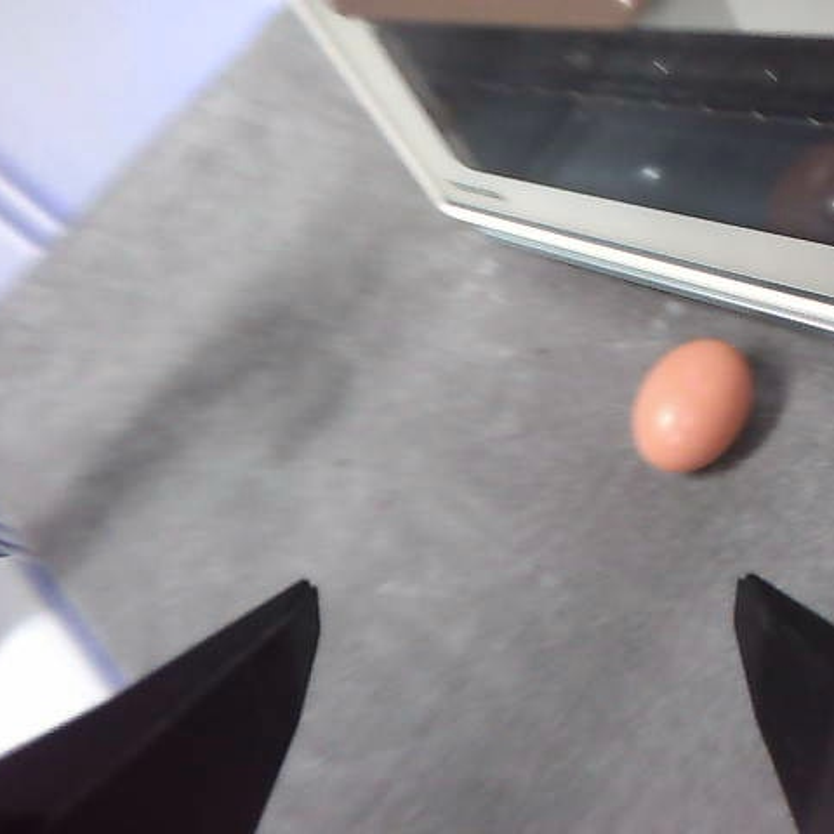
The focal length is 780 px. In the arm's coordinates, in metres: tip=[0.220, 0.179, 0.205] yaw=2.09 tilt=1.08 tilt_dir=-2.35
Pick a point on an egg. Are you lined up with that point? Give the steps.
Egg: at (692, 403)
Where the gripper would land, going straight down: (775, 811)
Error right in the picture ~ 0.002 m
Error up in the picture ~ 0.141 m
Picture right, in the arm's axes = (cos(yaw), sin(yaw)) = (cos(2.09), sin(2.09)) = (-0.496, 0.868)
Picture up, in the arm's axes = (-sin(yaw), cos(yaw)) = (-0.868, -0.496)
Move = error right * picture right + error up * picture up = 0.002 * (-0.496, 0.868) + 0.141 * (-0.868, -0.496) = (-0.123, -0.068) m
Target = tip + move = (0.220, 0.179) + (-0.123, -0.068) = (0.097, 0.111) m
Length of the move = sqrt((-0.123)**2 + (-0.068)**2) = 0.141 m
Lined up (within 0.02 m)? 0.141 >= 0.02, so no
